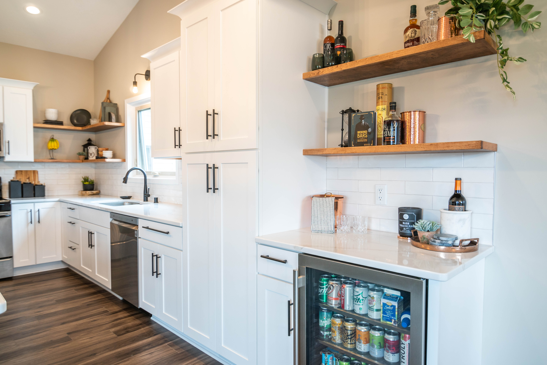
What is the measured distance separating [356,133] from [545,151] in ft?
2.89

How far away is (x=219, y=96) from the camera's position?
6.85ft

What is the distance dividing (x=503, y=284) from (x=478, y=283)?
0.42 ft

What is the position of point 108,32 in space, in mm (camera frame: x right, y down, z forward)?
(-2336, -2117, 4691)

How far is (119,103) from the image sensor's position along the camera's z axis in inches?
181

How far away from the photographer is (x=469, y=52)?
5.25 ft

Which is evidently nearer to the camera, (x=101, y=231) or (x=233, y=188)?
(x=233, y=188)

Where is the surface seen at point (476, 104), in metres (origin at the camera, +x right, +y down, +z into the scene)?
(1.02, -0.39, 1.67)

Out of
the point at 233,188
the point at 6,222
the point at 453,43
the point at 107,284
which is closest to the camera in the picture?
the point at 453,43

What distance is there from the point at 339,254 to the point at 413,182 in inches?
28.7

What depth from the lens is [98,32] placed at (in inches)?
185

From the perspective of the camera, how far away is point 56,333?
8.59ft

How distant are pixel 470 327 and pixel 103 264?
10.5ft

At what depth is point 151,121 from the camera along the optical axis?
310cm

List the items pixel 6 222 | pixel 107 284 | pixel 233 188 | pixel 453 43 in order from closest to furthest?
1. pixel 453 43
2. pixel 233 188
3. pixel 107 284
4. pixel 6 222

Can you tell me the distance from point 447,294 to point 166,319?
6.96ft

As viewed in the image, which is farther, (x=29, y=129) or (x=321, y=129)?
(x=29, y=129)

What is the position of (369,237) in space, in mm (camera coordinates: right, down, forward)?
(539, 306, 1866)

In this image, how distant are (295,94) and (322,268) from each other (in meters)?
1.10

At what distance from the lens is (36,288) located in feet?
12.0

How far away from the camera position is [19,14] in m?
4.18

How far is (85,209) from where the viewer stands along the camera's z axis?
12.1 ft

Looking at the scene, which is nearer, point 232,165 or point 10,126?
point 232,165
